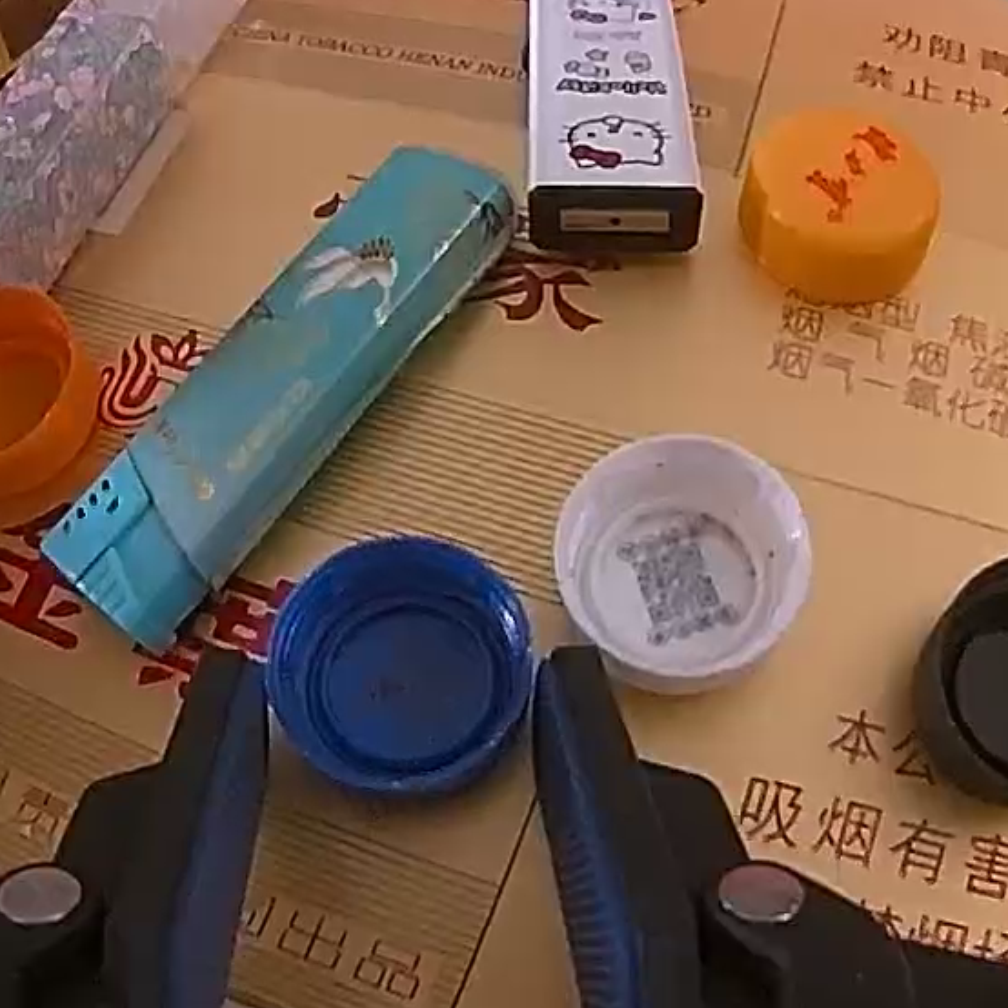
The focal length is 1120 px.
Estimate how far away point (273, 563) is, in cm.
14.6
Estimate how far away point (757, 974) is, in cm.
7.1
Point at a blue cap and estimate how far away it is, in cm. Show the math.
Location: (395, 652)
Opposite edges: (400, 535), (400, 796)
Span in the image = 796 - 535 = 261 px
Actual span ≈ 3.0 cm
Distance = focal length × actual span / span in the image = 1120 × 3.0 / 261 = 12.9 cm
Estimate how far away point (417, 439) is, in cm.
15.2
